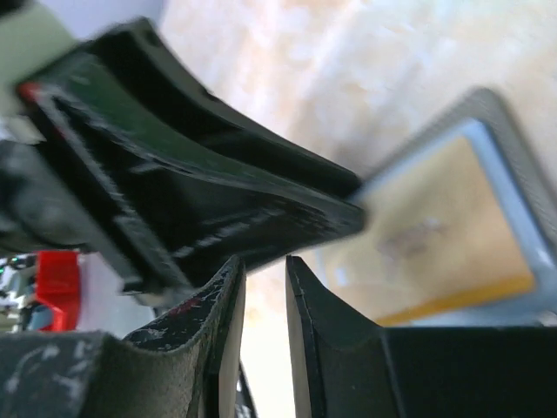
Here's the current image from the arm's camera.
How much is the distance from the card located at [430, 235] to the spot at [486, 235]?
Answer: 0.022 m
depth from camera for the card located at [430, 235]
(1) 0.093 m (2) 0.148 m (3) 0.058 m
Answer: (2) 0.148 m
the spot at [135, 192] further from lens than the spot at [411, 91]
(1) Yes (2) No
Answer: (2) No
